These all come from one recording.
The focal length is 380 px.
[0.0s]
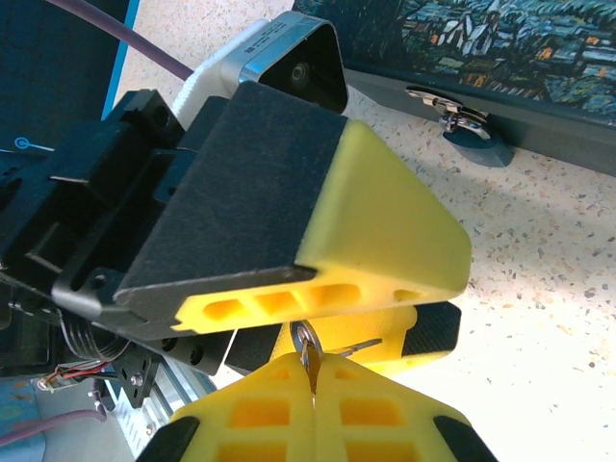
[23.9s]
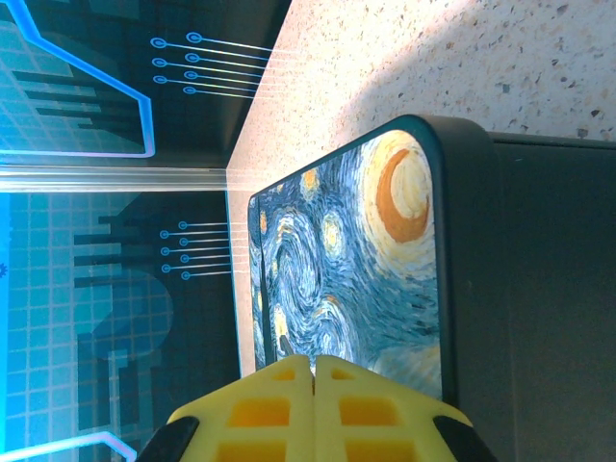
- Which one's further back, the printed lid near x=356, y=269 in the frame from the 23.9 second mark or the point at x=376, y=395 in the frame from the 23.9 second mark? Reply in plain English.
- The printed lid near x=356, y=269 in the frame from the 23.9 second mark sits farther back.
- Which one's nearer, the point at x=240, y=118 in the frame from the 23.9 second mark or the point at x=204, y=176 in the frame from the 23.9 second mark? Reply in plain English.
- Looks like the point at x=240, y=118 in the frame from the 23.9 second mark.
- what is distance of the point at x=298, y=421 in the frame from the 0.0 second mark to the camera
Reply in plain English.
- Roughly 2.5in from the viewpoint.
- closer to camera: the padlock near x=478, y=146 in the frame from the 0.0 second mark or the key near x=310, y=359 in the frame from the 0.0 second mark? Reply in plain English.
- It's the key.
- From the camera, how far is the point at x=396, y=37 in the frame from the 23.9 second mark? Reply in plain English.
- Maybe 8.2in.
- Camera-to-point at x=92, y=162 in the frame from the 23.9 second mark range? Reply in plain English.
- I'd estimate 28.8in.
